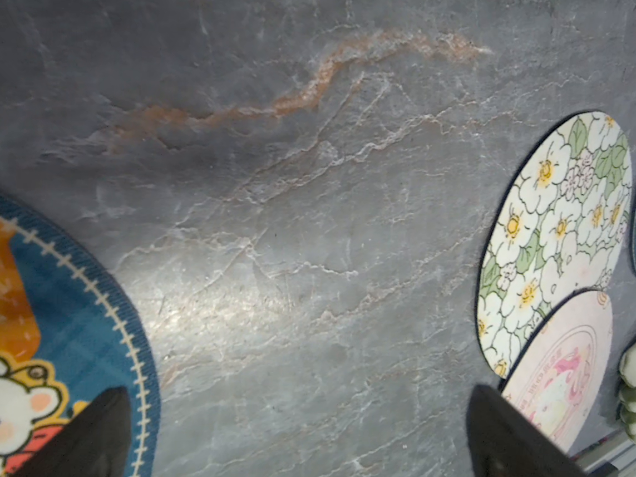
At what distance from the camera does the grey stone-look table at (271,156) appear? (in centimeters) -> 13.6 centimetres.
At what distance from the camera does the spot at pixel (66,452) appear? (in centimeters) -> 7.2 centimetres.
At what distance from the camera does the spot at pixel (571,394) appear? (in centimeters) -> 35.7 centimetres.
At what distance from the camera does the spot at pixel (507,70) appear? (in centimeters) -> 19.3 centimetres.
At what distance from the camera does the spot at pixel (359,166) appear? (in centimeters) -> 15.9 centimetres.
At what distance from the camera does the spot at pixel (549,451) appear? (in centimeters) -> 8.0 centimetres.
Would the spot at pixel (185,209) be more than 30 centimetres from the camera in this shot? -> No.
